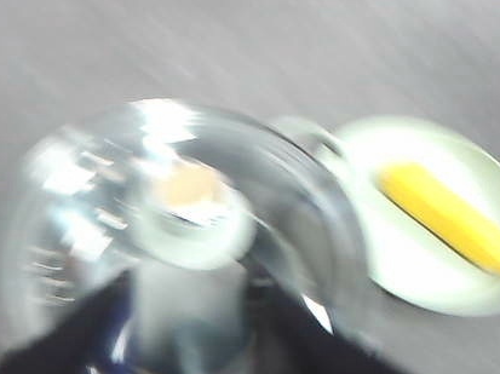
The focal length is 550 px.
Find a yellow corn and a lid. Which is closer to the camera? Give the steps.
Yellow corn: at (408, 184), depth ≈ 52.9 cm
Lid: at (183, 195), depth ≈ 31.2 cm
Comparison: 31.2 < 52.9
Answer: lid
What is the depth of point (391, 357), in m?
0.46
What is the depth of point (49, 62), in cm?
65.7
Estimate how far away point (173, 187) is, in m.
0.32
